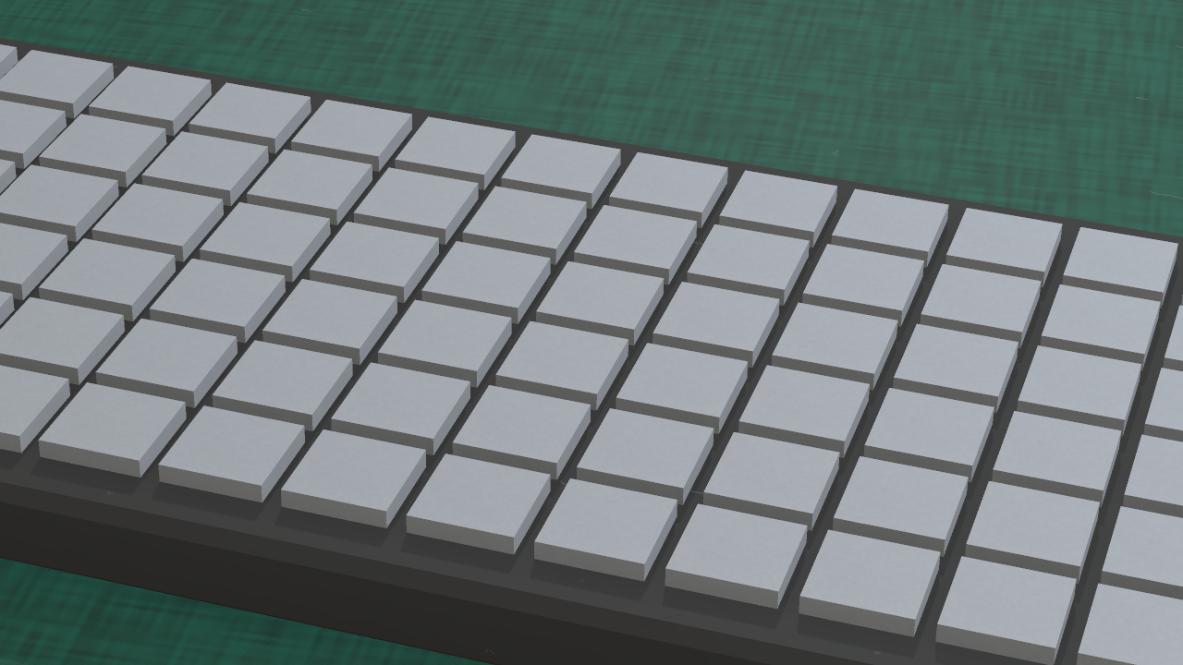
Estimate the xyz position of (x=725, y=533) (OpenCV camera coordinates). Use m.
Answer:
(0.019, 0.028, 0.417)

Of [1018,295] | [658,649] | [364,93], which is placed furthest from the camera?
[364,93]

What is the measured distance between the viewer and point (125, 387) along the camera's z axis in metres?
0.448

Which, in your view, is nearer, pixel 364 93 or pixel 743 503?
pixel 743 503

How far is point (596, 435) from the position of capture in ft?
1.432

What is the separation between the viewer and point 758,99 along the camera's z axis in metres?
0.561

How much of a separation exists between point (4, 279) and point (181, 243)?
2.9 centimetres

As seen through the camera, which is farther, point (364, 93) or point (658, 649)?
point (364, 93)

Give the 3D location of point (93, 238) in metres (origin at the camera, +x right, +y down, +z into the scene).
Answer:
(-0.081, -0.015, 0.485)

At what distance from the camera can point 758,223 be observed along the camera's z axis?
19.26 inches

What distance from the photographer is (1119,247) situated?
19.06 inches

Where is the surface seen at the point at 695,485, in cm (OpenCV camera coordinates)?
(1.5, 2.2, 43.1)

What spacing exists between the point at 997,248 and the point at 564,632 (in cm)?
11.6

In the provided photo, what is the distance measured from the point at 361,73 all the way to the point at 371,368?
130mm

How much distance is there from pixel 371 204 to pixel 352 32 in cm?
9.8

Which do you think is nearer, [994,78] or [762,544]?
[762,544]

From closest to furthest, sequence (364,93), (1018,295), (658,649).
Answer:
(658,649)
(1018,295)
(364,93)

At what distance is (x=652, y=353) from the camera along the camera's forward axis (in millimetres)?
455

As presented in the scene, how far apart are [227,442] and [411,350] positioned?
0.118 ft

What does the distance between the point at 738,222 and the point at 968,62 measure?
104 mm

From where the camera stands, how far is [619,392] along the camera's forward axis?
44.6 cm

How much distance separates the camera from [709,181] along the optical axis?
500 mm

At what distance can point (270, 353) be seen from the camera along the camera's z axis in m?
0.454
